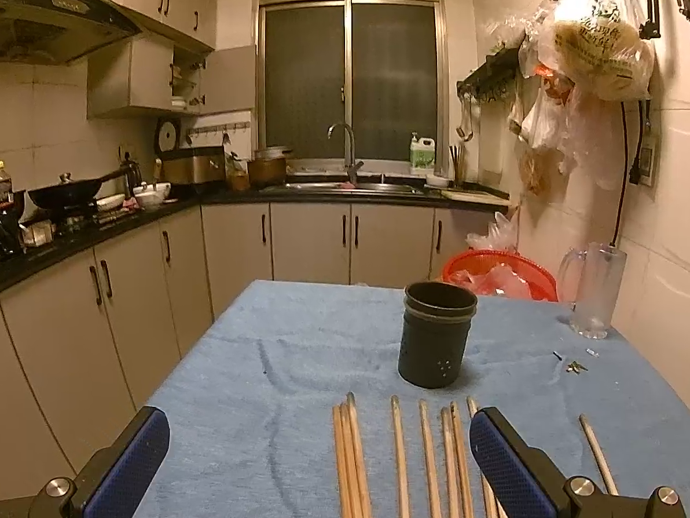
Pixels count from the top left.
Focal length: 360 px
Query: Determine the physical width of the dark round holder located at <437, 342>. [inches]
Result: The dark round holder located at <437, 342>: about 2.9 inches.
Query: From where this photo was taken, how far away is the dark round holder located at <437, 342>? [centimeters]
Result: 36.1 centimeters from the camera.
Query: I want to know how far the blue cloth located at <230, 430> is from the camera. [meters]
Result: Somewhere near 0.320 meters.
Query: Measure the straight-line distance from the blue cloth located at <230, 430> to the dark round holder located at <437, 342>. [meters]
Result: I'd say 0.229 meters.
